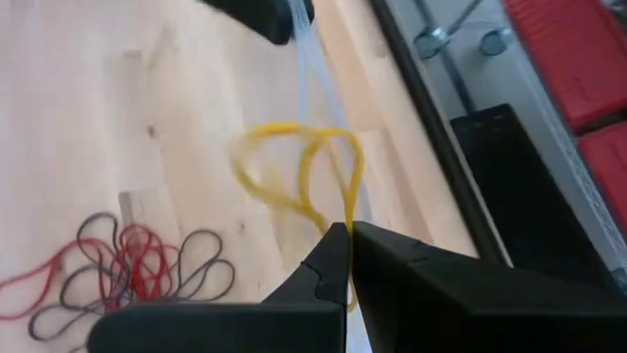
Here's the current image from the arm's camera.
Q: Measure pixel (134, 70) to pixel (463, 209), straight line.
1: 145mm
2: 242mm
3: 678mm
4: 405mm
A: 4: 405mm
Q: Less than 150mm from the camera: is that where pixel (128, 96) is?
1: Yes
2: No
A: 2: No
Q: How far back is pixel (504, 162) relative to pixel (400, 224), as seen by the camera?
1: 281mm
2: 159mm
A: 1: 281mm
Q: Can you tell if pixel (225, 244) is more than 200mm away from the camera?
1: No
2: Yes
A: 2: Yes
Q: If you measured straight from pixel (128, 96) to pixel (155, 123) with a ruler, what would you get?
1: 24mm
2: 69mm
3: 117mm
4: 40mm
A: 4: 40mm
